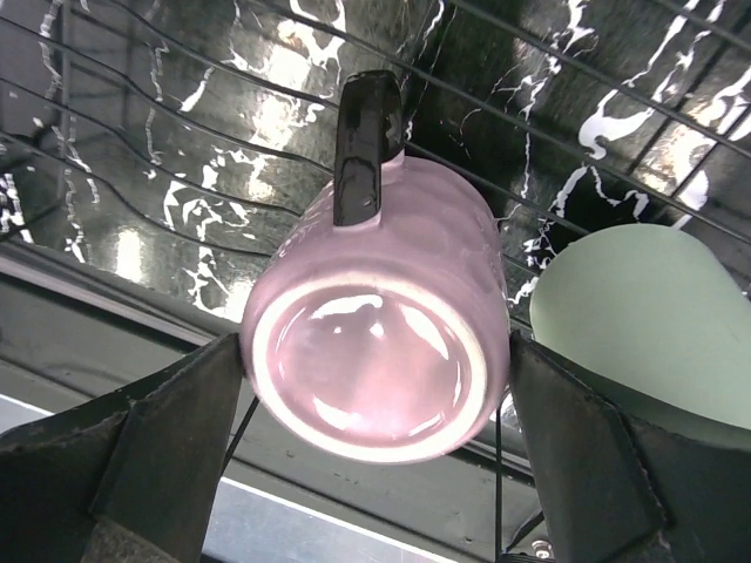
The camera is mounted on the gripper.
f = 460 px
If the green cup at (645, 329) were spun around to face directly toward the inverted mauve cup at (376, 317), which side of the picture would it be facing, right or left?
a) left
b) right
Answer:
a) left
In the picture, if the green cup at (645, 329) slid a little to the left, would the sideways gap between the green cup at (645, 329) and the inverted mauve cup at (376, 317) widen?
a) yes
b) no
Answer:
b) no
